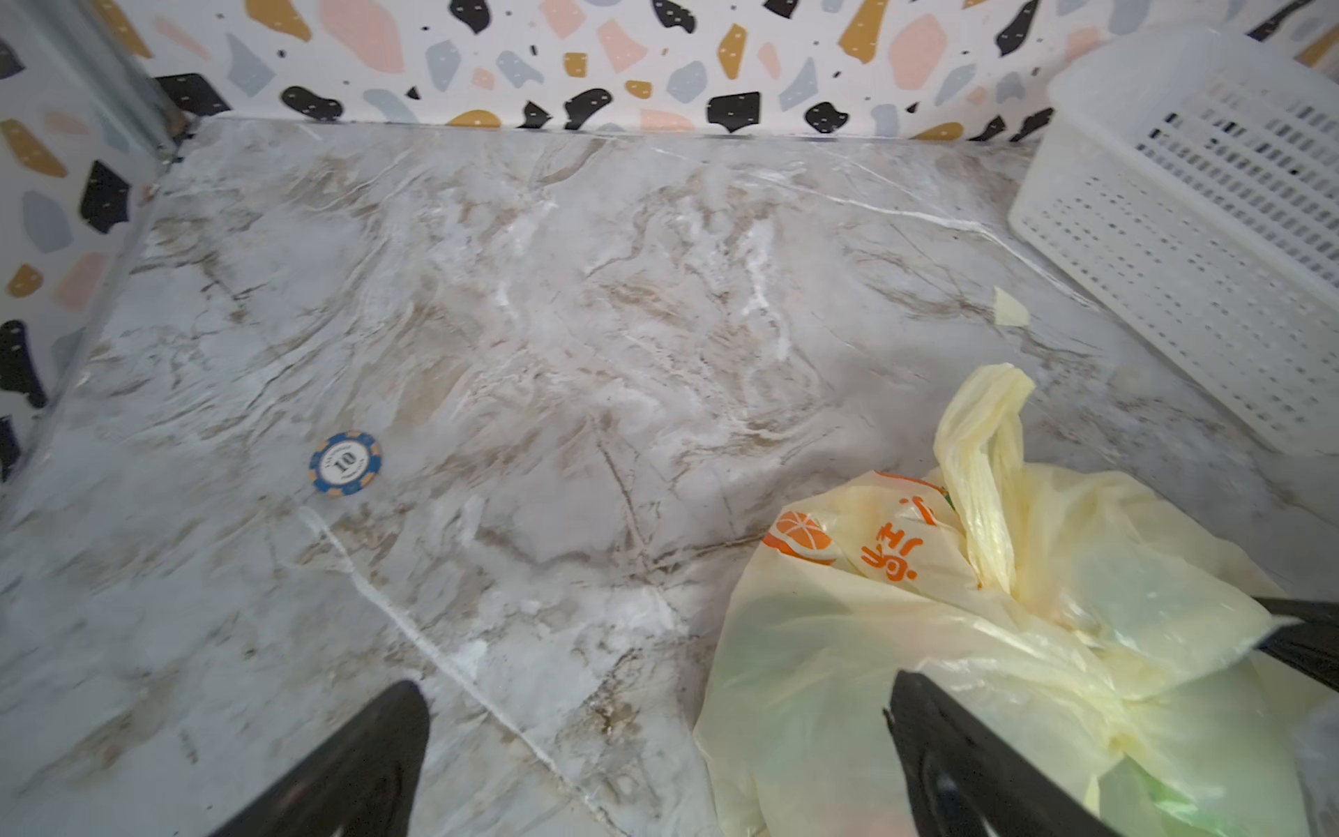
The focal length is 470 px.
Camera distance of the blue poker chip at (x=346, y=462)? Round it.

29 centimetres

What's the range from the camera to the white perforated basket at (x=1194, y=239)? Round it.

32 centimetres

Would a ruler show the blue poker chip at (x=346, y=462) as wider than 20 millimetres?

yes

